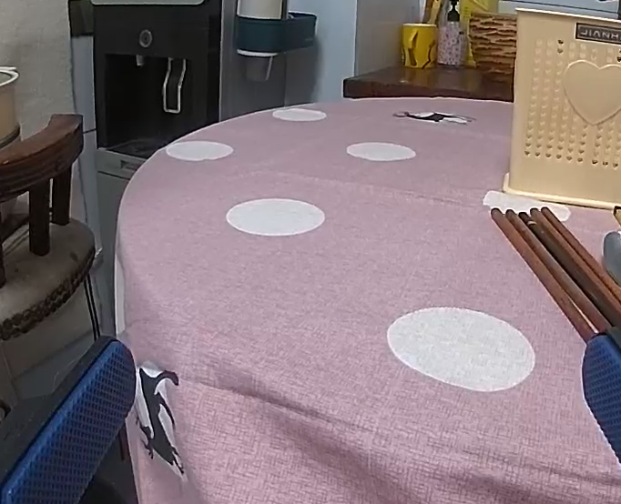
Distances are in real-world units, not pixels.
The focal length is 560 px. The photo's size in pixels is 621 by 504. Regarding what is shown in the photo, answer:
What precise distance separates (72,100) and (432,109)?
75.4cm

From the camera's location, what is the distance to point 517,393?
8.71 inches

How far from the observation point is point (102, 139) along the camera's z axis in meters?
1.12

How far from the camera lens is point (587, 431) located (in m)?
0.20

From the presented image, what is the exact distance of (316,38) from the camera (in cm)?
111.8

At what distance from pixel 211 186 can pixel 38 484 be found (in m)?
0.40

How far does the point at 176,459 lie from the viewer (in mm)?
253

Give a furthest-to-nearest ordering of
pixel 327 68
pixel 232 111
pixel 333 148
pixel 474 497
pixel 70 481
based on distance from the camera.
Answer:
pixel 327 68
pixel 232 111
pixel 333 148
pixel 474 497
pixel 70 481

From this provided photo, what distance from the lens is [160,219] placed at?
0.39 m

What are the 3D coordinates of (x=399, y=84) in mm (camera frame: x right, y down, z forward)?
(167, -316, 1010)

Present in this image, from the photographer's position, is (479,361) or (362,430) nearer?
(362,430)

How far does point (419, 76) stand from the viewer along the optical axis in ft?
3.60

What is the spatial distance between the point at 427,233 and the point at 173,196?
20.0 centimetres

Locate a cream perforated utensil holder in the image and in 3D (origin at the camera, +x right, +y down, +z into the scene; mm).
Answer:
[595, 115], at (223, -103, 387)

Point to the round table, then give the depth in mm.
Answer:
(321, 442), 212 mm

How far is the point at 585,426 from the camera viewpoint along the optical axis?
19.9cm

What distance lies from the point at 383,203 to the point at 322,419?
0.24 metres

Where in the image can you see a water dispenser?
(176, 42)

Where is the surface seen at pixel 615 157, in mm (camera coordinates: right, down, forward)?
(245, -71, 396)

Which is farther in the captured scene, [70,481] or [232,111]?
[232,111]
